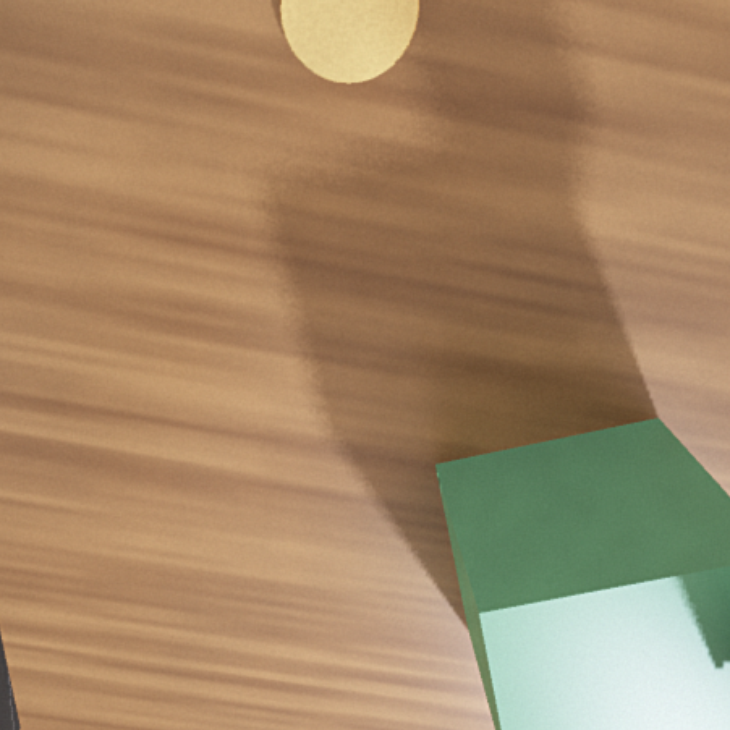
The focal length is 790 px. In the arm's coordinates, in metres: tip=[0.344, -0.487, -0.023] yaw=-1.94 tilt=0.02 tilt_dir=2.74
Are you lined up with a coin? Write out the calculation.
Coin: pixel (348, 34)
Spot straight below the gripper: (361, 493)
Offset right in the picture ~ -0.003 m
Offset up in the picture ~ 0.085 m
Picture right, in the arm's axes = (cos(yaw), sin(yaw)) = (cos(-1.94), sin(-1.94)) = (-0.361, -0.933)
Picture up, in the arm's axes = (-sin(yaw), cos(yaw)) = (0.933, -0.361)
Move = offset right * picture right + offset up * picture up = -0.003 * (-0.361, -0.933) + 0.085 * (0.933, -0.361) = (0.080, -0.028) m
Target = tip + move = (0.344, -0.487) + (0.080, -0.028) = (0.424, -0.515) m
Length of the move = sqrt(0.080**2 + (-0.028)**2) = 0.085 m
Lined up (within 0.02 m)? 0.085 >= 0.02, so no
